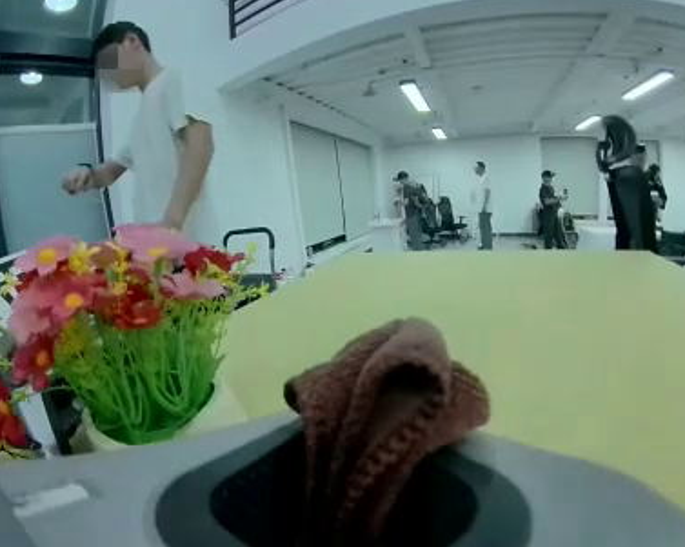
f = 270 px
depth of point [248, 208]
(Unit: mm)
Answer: 3063mm
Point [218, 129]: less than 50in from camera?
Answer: no
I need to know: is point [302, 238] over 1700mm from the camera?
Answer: yes
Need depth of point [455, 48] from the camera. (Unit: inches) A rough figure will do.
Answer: 95in
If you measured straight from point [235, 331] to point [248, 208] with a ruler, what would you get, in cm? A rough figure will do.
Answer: 289cm
